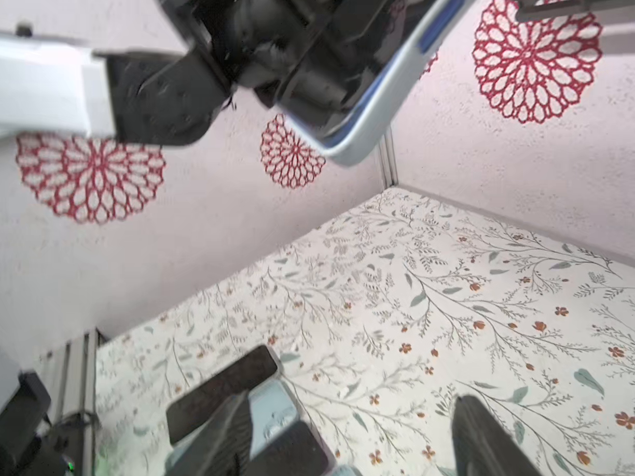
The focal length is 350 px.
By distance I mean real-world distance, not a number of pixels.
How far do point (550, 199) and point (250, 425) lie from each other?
654 millimetres

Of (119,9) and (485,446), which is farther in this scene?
(119,9)

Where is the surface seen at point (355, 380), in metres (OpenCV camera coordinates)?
(0.051, 0.170, 0.454)

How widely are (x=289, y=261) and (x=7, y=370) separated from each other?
0.43 m

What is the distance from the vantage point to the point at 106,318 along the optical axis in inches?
28.96

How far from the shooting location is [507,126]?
59.2 centimetres

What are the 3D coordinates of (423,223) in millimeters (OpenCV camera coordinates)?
(224, -29, 706)

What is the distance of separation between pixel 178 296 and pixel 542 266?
70.5 centimetres

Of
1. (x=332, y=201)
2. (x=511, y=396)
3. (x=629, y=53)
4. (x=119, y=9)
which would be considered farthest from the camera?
(x=332, y=201)

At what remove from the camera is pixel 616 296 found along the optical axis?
42.9cm

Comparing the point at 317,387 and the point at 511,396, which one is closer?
the point at 511,396

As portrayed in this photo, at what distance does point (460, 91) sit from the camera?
0.65 meters

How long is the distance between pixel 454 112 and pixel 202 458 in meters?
0.74

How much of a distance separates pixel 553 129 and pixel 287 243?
553mm

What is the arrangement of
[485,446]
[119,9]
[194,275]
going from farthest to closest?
[194,275] > [119,9] > [485,446]

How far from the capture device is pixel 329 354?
1.642 ft

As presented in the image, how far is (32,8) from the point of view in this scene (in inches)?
21.21

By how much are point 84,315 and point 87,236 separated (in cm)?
14.7

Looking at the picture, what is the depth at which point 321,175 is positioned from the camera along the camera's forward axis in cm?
86.3

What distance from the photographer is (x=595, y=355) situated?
0.38 m

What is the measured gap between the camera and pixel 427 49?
0.332 feet

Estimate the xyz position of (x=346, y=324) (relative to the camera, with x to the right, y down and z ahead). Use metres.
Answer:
(0.048, 0.122, 0.537)

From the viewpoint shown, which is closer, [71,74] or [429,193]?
[71,74]
